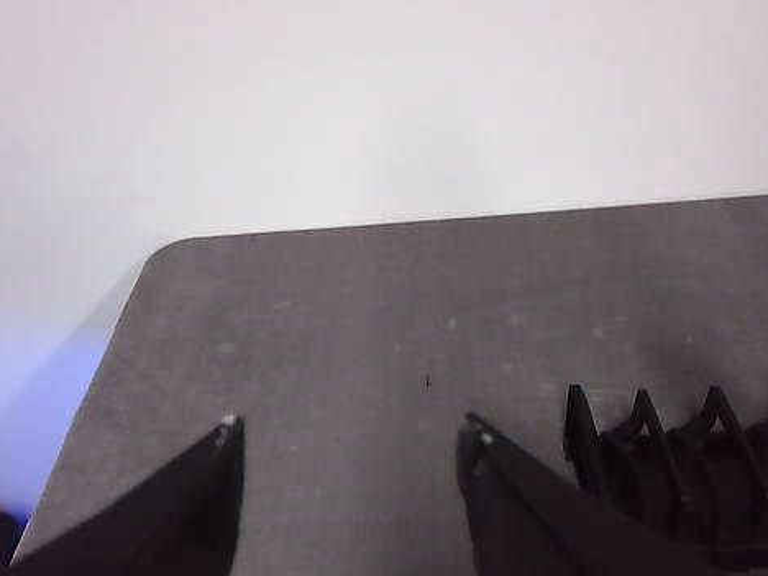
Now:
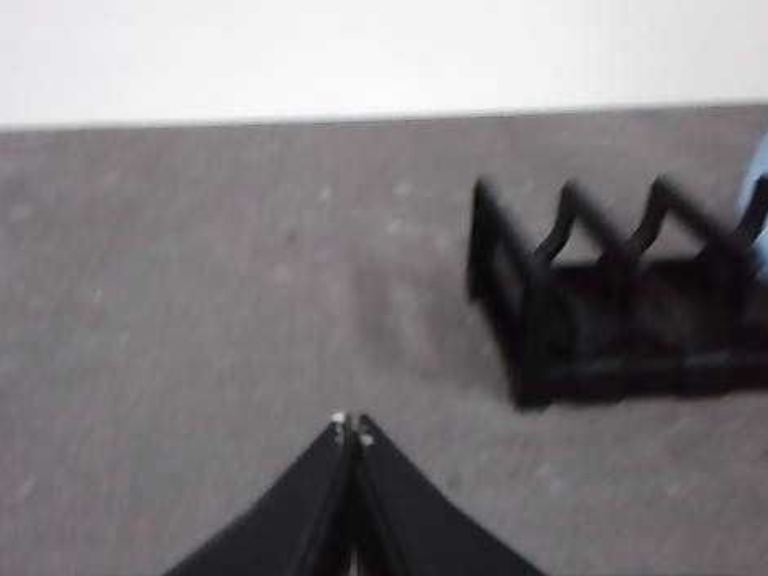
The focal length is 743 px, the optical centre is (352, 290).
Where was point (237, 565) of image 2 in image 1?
on the gripper
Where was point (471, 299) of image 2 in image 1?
[567, 457]
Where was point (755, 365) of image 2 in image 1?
out of view
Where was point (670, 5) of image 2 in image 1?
[767, 109]
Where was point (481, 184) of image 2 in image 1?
[573, 390]
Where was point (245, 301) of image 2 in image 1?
[398, 454]
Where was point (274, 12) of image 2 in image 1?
[405, 140]
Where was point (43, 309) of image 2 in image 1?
[260, 460]
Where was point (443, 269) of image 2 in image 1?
[546, 422]
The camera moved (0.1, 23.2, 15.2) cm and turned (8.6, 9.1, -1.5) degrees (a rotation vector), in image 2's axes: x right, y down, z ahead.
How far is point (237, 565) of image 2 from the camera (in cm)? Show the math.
In image 1: it moves with the camera, so can't triangulate
Estimated depth ≈ 8.2 cm
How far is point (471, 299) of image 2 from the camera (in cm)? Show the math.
In image 1: (567, 457)
Lens distortion: small
Without the rotation = (567, 457) rotated by (-8.6, -9.1, 1.5) degrees = (445, 576)
Shift in y = 576 − 299 = 277 px
Pixels from centre = 576 − 290 = 286 px
Depth = (focal length × move down − pixels from centre × move ahead) ÷ shift = (743 × 23.2 − 286 × 15.2) ÷ 277 = (17237.6 − 4347.2) ÷ 277 = 12890.4 ÷ 277 = 46.5 cm
